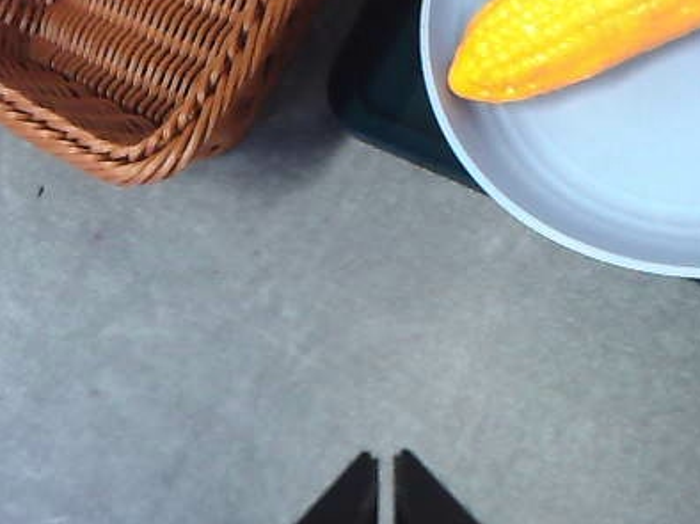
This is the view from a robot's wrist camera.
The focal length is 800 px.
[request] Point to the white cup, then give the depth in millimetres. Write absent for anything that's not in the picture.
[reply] absent
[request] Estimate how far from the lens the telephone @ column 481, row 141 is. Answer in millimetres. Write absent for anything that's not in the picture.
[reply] absent
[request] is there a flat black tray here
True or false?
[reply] True.
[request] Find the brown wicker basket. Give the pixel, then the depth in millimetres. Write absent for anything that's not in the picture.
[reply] column 157, row 36, 352 millimeters
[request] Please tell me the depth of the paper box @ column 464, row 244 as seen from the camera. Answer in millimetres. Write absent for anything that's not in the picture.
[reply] absent
